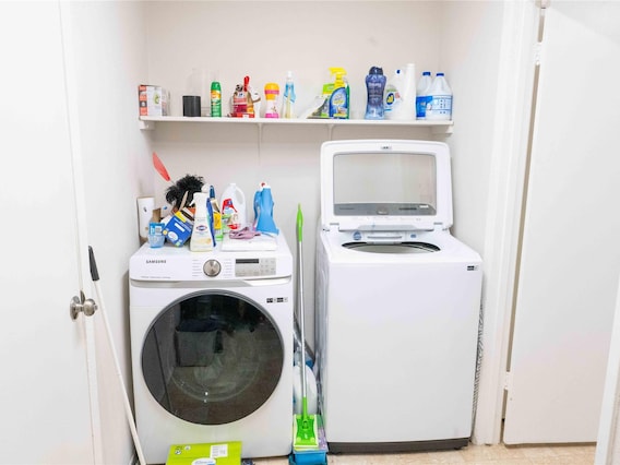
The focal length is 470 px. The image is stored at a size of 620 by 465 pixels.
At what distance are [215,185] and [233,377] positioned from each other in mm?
1063

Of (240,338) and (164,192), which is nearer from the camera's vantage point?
(240,338)

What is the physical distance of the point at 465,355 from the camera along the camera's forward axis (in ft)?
6.65

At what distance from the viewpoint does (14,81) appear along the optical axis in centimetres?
97

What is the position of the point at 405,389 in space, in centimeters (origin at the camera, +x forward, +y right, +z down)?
(203, 41, 67)

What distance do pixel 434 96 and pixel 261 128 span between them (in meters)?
0.91

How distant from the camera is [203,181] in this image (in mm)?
2378

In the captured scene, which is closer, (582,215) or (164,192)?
(582,215)

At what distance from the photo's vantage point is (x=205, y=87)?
2438 millimetres

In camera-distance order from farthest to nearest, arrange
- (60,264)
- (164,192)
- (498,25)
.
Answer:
(164,192) → (498,25) → (60,264)

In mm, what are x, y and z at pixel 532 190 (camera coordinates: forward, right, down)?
(1939, 911, -173)

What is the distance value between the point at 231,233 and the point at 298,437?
964mm

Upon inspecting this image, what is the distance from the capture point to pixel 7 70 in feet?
3.08

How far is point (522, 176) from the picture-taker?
194cm

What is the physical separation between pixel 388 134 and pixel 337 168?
471 mm

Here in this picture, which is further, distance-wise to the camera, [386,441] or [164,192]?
[164,192]

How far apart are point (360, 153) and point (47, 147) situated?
1.52 metres

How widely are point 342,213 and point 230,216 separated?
544 mm

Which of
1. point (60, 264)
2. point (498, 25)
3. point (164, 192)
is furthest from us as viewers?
point (164, 192)

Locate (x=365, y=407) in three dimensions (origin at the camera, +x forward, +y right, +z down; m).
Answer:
(2.05, 0.24, 0.76)

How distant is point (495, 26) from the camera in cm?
195

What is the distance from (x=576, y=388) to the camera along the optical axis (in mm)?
2099

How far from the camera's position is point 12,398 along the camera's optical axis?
955 millimetres
